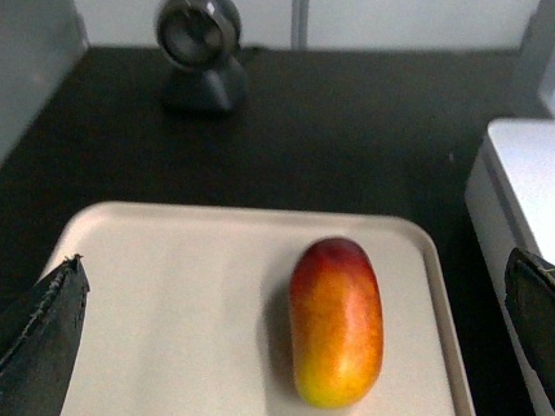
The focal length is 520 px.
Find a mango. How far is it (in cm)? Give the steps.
Pixel: (336, 324)
Edge pixels: (332, 238), (341, 406)
Span in the image = √((341 − 332)² + (406 − 238)²) = 168 px
Actual span ≈ 10.7 cm
Depth = focal length × actual span ÷ span in the image = 520 × 10.7 ÷ 168 = 33.1 cm
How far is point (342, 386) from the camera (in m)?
0.297
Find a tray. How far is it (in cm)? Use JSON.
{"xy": [181, 370], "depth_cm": 34.6}
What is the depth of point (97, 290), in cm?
39.9
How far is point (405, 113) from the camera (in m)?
0.576
